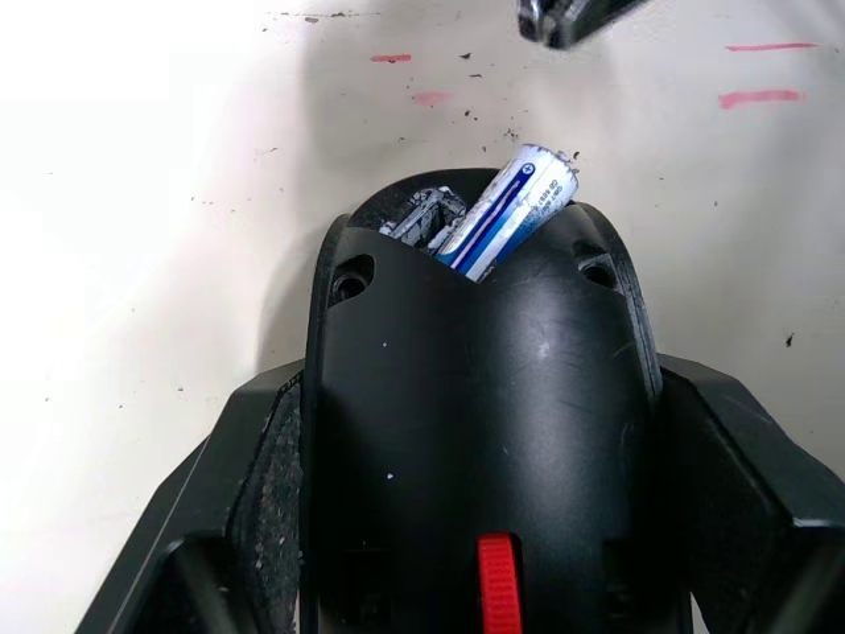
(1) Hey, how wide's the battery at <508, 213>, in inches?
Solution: 0.4 in
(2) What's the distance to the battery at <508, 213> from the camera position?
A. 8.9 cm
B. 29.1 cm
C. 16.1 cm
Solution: A.
